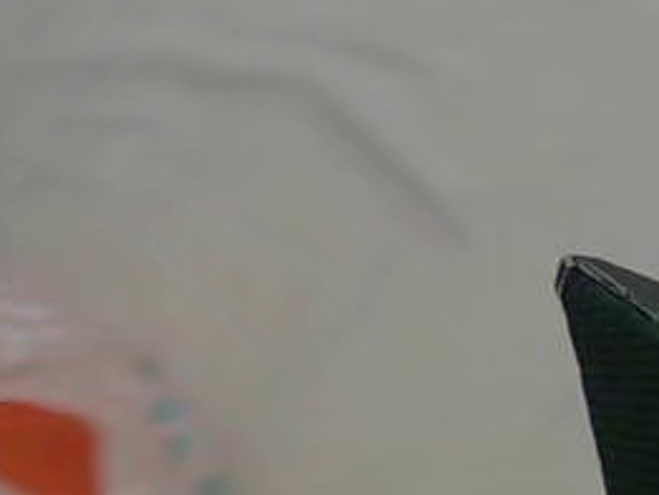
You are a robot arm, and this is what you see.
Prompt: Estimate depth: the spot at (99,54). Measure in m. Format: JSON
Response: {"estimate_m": 0.796}

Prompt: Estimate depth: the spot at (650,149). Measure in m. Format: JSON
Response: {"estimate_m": 0.488}

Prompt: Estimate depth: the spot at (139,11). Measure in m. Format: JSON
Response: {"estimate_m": 0.791}

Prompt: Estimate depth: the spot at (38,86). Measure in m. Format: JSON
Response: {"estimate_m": 0.822}

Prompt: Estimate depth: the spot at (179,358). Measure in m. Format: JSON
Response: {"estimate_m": 0.602}

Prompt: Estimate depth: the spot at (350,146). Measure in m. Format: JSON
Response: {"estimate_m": 0.592}

